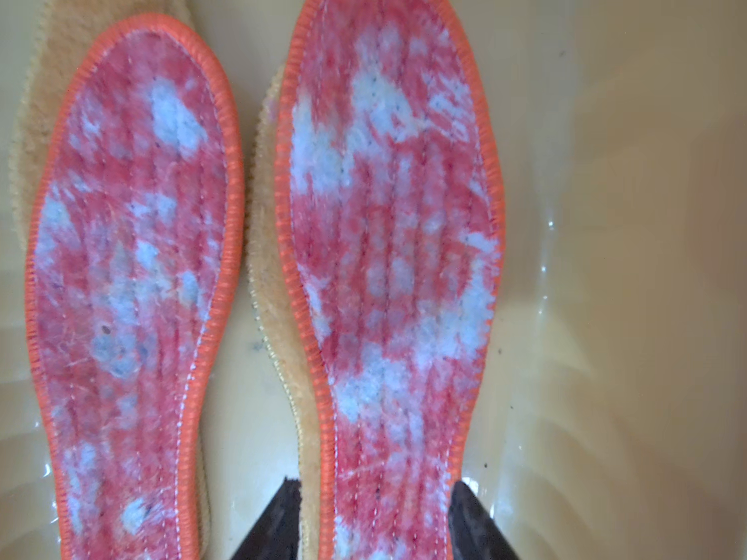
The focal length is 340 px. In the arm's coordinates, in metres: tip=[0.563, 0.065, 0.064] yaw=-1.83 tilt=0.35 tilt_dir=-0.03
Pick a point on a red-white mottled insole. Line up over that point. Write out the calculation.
Red-white mottled insole: at (387, 166)
Going straight down, the gripper lands at: (378, 450)
Offset right in the picture ≈ 0.002 m
Offset up in the picture ≈ 0.089 m
Picture right, in the arm's axes = (cos(yaw), sin(yaw)) = (cos(-1.83), sin(-1.83)) = (-0.256, -0.967)
Picture up, in the arm's axes = (-sin(yaw), cos(yaw)) = (0.967, -0.256)
Move = offset right × picture right + offset up × picture up = 0.002 × (-0.256, -0.967) + 0.089 × (0.967, -0.256) = (0.086, -0.025) m
New position = tip + move = (0.563, 0.065) + (0.086, -0.025) = (0.649, 0.040) m
Distance to move = √(0.086² + (-0.025)²) = 0.090 m
Lined up already (within 0.02 m)? 0.090 ≥ 0.02, so no
